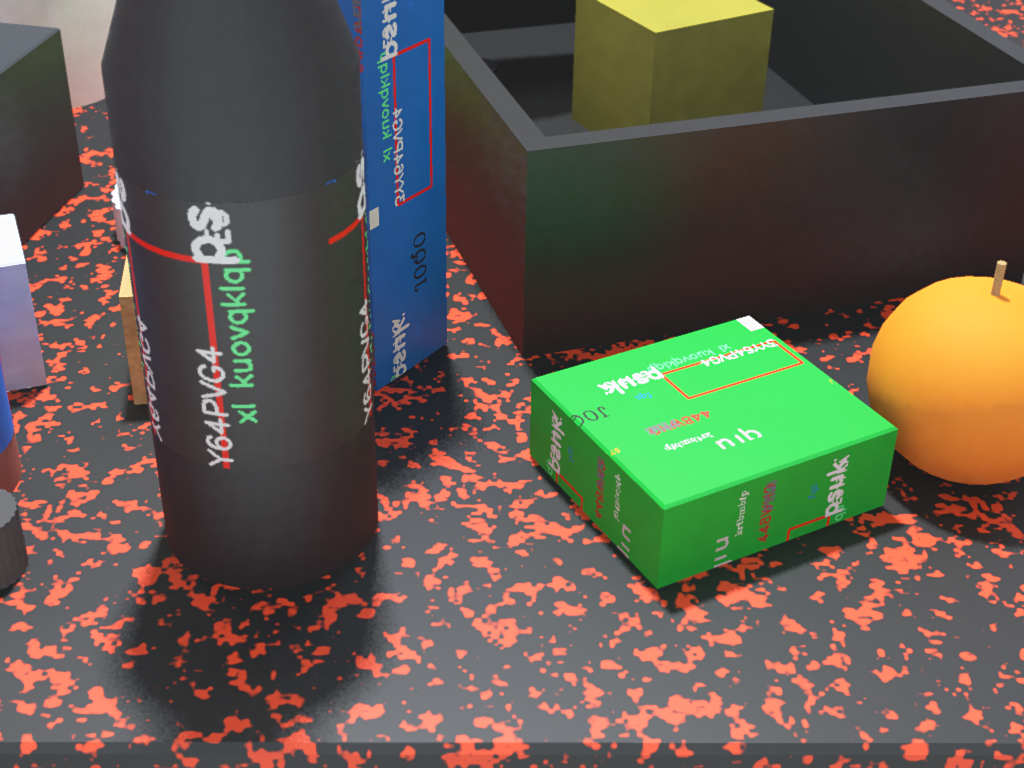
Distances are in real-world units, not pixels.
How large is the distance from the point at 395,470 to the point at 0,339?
13.3cm

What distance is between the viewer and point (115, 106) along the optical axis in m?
0.345

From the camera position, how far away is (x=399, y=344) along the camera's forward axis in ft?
1.605

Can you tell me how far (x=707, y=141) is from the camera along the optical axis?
48.4 cm

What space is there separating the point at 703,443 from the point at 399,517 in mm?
89

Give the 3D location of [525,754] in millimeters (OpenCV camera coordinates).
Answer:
(3, 88, 362)

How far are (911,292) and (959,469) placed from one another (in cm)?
12.8

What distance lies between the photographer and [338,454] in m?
0.395

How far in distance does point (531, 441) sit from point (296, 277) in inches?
4.71

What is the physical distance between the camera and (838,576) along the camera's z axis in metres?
0.416

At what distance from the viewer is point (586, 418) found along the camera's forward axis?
16.83 inches

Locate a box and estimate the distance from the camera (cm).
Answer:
[708, 447], 41.7 cm

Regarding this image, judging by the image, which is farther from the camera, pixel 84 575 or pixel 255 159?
pixel 84 575

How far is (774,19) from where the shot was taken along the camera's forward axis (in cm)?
70.9

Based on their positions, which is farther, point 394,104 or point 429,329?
point 429,329

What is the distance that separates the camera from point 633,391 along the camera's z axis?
0.439 meters

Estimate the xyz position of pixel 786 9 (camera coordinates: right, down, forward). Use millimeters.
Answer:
(126, -172, 696)

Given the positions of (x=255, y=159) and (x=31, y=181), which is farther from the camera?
(x=31, y=181)
